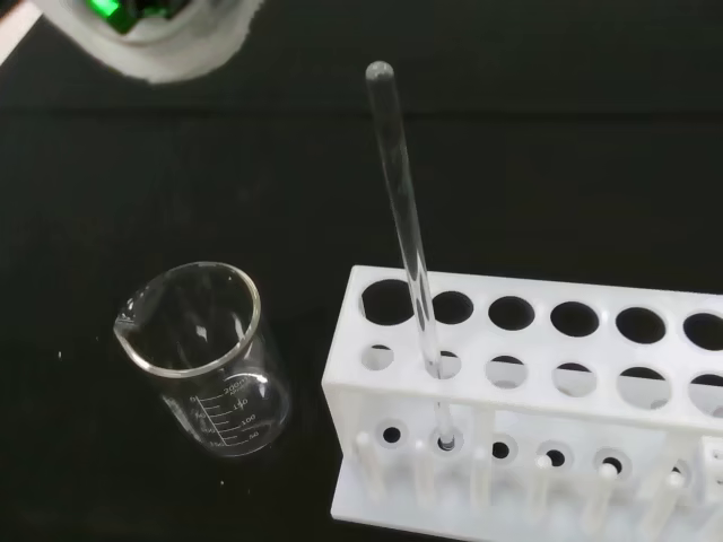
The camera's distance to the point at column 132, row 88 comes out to sixty-two centimetres.
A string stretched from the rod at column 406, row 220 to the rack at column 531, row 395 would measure eleven centimetres.
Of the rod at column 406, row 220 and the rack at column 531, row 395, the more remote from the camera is the rack.
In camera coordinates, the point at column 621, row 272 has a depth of forty-four centimetres.
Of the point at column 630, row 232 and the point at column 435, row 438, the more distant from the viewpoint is the point at column 630, row 232.
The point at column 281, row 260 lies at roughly forty-eight centimetres from the camera.
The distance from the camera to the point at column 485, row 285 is thirty-four centimetres.
